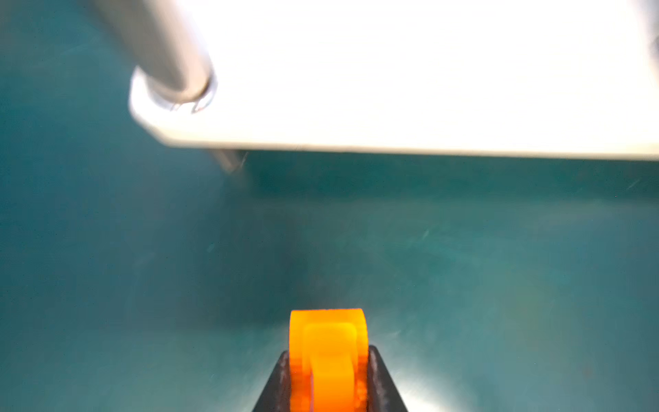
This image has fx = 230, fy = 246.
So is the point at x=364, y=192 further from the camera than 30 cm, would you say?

No

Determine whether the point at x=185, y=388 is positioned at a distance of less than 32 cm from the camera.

Yes

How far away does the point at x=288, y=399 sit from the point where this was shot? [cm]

7.5 cm

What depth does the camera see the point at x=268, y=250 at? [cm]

15.8 cm

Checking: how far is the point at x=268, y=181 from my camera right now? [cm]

16.4 cm

